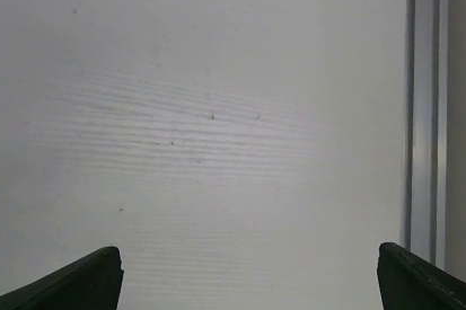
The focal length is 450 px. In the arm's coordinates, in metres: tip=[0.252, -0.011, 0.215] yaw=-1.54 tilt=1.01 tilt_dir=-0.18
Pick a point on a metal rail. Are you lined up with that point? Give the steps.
Metal rail: at (425, 93)
Going straight down, the gripper lands at: (176, 249)
Error right in the picture ~ 0.238 m
Error up in the picture ~ 0.146 m
Picture right, in the arm's axes = (cos(yaw), sin(yaw)) = (cos(-1.54), sin(-1.54)) = (0.031, -1.000)
Picture up, in the arm's axes = (-sin(yaw), cos(yaw)) = (1.000, 0.031)
Move = error right * picture right + error up * picture up = 0.238 * (0.031, -1.000) + 0.146 * (1.000, 0.031) = (0.153, -0.233) m
Target = tip + move = (0.252, -0.011) + (0.153, -0.233) = (0.405, -0.244) m
Length of the move = sqrt(0.153**2 + (-0.233)**2) = 0.279 m
Lined up (within 0.02 m)? 0.279 >= 0.02, so no
